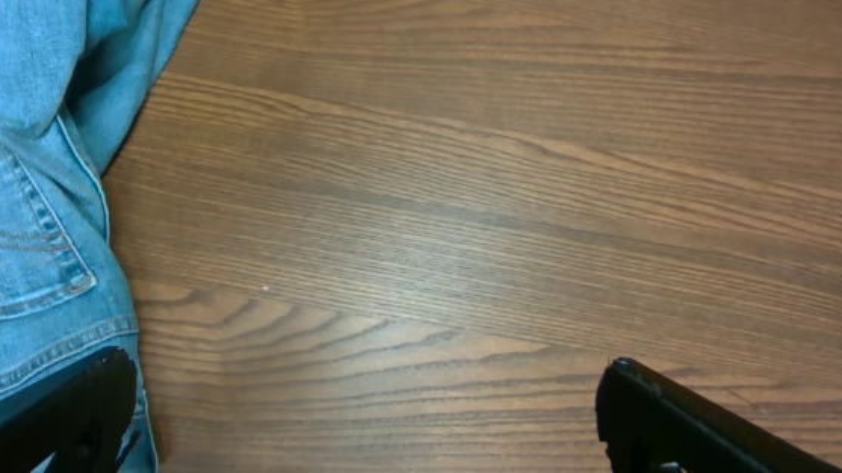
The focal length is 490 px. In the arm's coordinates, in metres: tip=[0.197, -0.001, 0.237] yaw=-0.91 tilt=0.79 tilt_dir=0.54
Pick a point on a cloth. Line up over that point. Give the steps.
Cloth: pixel (8, 301)
Spot straight below the gripper: (324, 369)
Error right in the image ≈ -0.187 m
Error up in the image ≈ 0.035 m
Image right, in the arm's axes = (cos(yaw), sin(yaw)) = (cos(-0.91), sin(-0.91)) = (0.614, -0.790)
Image up, in the arm's axes = (-sin(yaw), cos(yaw)) = (0.790, 0.614)
Move = error right × image right + error up × image up = -0.187 × (0.614, -0.790) + 0.035 × (0.790, 0.614) = (-0.087, 0.169) m
Target = tip + move = (0.197, -0.001) + (-0.087, 0.169) = (0.110, 0.168) m
Distance to move = √((-0.087)² + 0.169²) = 0.190 m
Lined up already (within 0.02 m)? 0.190 ≥ 0.02, so no
